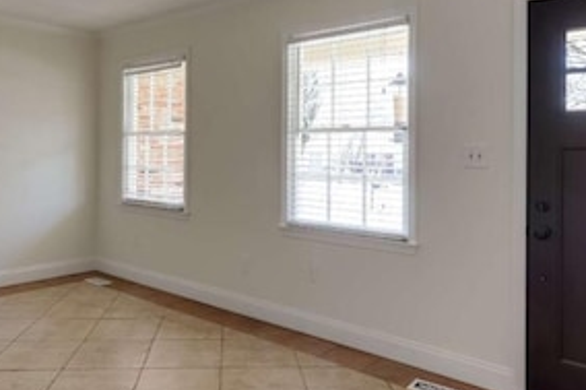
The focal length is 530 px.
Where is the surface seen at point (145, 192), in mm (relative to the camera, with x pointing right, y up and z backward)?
(-1457, 37, -5098)

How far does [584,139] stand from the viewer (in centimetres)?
273

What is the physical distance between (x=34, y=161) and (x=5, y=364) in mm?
2378

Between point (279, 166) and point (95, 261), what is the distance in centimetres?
273

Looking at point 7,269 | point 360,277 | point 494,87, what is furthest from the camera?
point 7,269

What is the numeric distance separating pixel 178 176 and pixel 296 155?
1390 mm

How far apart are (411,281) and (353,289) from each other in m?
0.43

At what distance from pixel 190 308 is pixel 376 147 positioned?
2059 millimetres

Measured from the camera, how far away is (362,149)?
11.7ft

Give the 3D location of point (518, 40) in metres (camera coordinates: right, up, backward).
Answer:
(1.17, 0.83, -2.86)

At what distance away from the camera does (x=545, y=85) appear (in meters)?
2.82

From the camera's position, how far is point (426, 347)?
3330mm

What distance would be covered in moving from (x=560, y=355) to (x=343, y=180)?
155 centimetres

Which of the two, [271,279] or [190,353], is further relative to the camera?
[271,279]

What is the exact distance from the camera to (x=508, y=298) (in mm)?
3011

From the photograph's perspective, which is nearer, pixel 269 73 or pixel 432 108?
pixel 432 108

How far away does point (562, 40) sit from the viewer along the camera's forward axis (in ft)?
9.06

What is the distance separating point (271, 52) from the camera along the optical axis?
3.92m

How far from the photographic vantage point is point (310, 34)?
3.67 m

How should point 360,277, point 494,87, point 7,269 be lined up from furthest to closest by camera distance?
1. point 7,269
2. point 360,277
3. point 494,87

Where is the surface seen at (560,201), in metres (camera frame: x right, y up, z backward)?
(1.33, -0.01, -2.83)

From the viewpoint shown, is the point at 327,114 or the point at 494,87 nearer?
the point at 494,87

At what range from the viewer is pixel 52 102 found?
5.05 metres
